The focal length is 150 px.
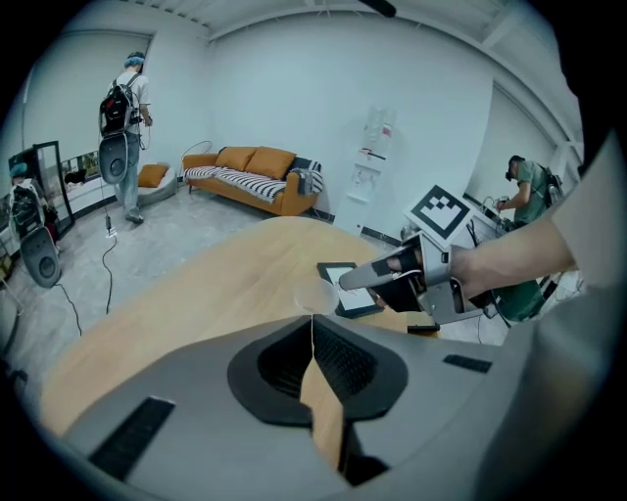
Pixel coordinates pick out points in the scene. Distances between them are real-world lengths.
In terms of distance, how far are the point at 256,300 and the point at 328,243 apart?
0.303 meters

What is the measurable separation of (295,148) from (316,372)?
1.920 metres

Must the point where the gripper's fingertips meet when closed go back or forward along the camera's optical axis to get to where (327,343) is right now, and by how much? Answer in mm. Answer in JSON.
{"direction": "back", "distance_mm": 28}

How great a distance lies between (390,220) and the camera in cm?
158.4

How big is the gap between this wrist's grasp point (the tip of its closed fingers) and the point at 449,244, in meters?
0.145

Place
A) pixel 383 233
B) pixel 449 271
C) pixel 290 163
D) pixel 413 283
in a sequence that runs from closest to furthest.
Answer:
pixel 449 271
pixel 413 283
pixel 290 163
pixel 383 233

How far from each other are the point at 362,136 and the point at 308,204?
843 millimetres

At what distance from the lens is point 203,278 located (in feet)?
0.840

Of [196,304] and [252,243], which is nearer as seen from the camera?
[196,304]

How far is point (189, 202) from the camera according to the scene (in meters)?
1.480

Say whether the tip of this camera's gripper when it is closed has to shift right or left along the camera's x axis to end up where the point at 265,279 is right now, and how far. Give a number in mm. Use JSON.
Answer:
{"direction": "left", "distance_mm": 105}

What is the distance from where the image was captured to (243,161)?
1526 mm

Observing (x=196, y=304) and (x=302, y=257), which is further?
(x=302, y=257)

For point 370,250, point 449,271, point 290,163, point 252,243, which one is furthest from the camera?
point 290,163

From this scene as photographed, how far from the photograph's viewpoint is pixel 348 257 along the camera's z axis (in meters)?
0.441

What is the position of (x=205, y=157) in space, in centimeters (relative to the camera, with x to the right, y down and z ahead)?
(-143.3, -120.4, 154.9)

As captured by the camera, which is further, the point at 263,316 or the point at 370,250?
the point at 370,250

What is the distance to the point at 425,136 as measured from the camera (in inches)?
41.55

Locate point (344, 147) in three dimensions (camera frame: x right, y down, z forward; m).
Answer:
(0.345, -1.061, 1.386)

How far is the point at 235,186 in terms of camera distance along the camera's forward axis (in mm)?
1261

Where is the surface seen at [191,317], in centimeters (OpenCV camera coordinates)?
(-19.8, 11.8, 18.9)

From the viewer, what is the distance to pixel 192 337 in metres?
0.166

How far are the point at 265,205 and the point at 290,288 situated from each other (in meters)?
1.136

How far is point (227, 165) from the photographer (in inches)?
61.13

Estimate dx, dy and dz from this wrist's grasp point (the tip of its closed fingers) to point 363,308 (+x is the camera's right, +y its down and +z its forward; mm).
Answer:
(99, 76, 172)

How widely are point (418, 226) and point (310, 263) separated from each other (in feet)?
0.900

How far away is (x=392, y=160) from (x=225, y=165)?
192.7 cm
